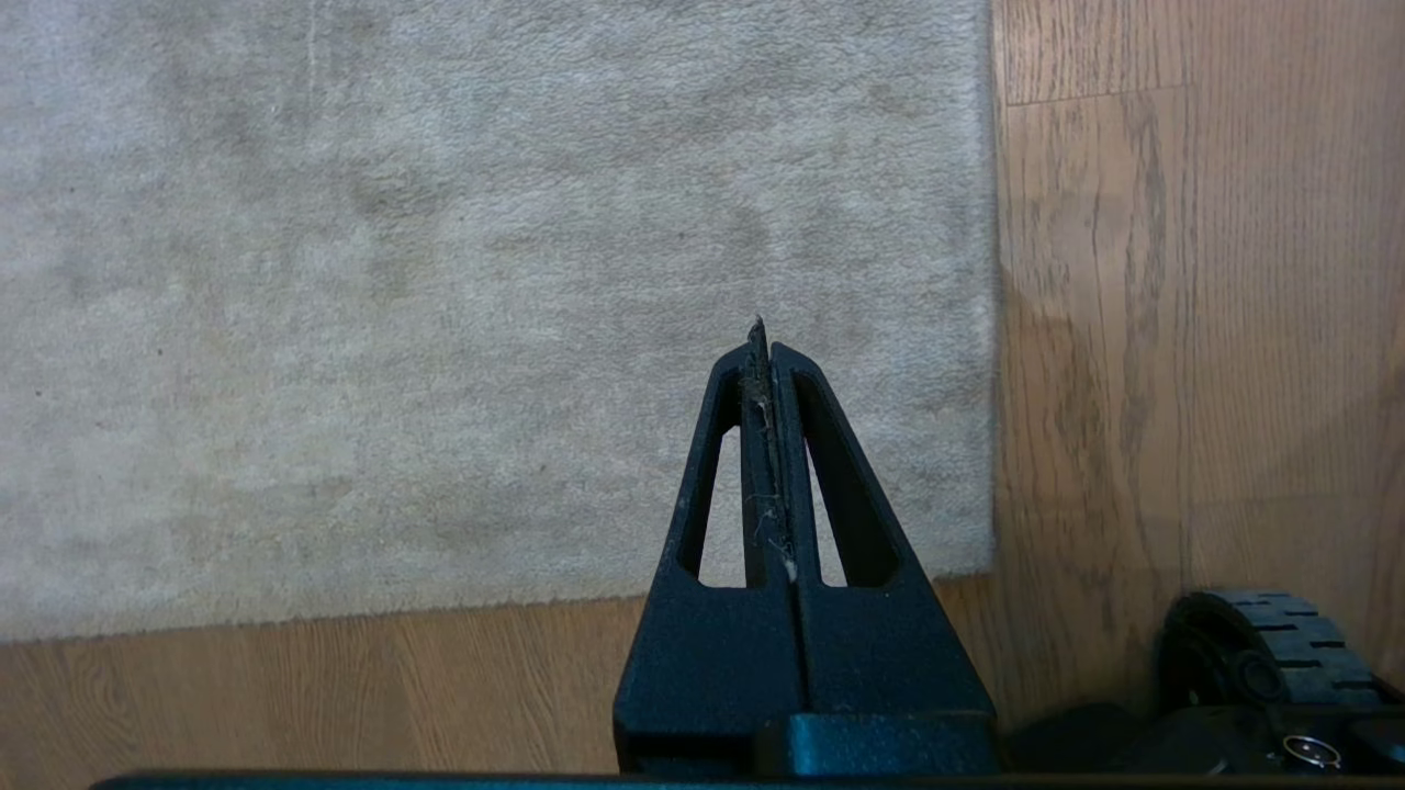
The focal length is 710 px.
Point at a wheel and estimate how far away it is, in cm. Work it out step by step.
Position in the image: (1251, 651)
Edge pixels: (1157, 652), (1346, 646)
Size in pixels = sqrt((1346 - 1157)^2 + (652 - 646)^2) = 189 px
Real size: about 12.1 cm
Depth = focal length * real size / size in pixels = 710 * 12.1 / 189 = 45.5 cm
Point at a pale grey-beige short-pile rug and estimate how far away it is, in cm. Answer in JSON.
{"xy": [407, 232], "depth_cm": 52.2}
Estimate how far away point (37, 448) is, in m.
0.581
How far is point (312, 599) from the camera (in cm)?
58.7
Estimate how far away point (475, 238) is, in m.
0.519
